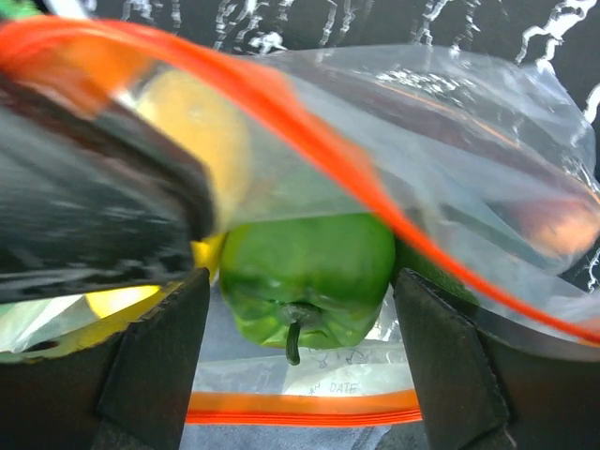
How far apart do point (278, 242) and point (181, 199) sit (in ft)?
0.313

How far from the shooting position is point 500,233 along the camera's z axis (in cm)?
22.2

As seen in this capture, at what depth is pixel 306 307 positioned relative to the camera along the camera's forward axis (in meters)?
0.144

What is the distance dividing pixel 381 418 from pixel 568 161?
200 millimetres

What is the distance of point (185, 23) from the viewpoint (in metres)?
0.304

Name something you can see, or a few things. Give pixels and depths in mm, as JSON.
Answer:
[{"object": "green pepper", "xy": [309, 267], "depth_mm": 140}]

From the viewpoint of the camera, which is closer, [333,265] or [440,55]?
[333,265]

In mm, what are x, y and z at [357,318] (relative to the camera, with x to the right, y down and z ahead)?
(21, 35, 146)

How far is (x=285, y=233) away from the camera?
0.144 m

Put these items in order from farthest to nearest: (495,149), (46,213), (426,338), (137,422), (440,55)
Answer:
(440,55)
(495,149)
(426,338)
(137,422)
(46,213)

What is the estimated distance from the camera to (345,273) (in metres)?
0.140

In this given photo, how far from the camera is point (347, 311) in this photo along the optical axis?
0.469 ft

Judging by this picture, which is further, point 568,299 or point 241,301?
point 568,299

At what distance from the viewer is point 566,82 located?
23.2 centimetres

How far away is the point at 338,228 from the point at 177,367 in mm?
75

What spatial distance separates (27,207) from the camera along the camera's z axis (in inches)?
1.67

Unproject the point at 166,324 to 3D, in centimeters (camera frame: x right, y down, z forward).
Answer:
(-3.9, 2.7, 10.3)

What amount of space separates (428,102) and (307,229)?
5.72 inches
